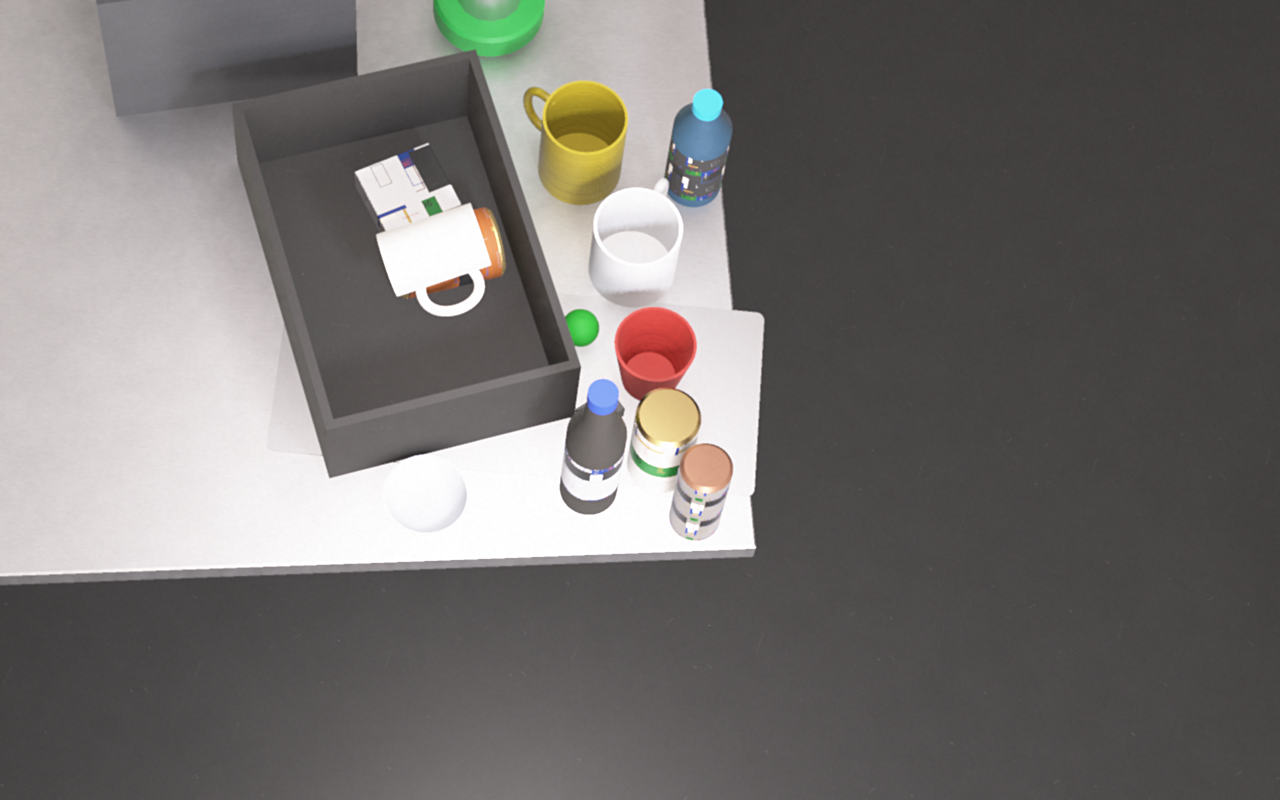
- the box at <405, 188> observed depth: 2.97 m
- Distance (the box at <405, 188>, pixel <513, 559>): 0.42 m
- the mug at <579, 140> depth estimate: 3.05 m
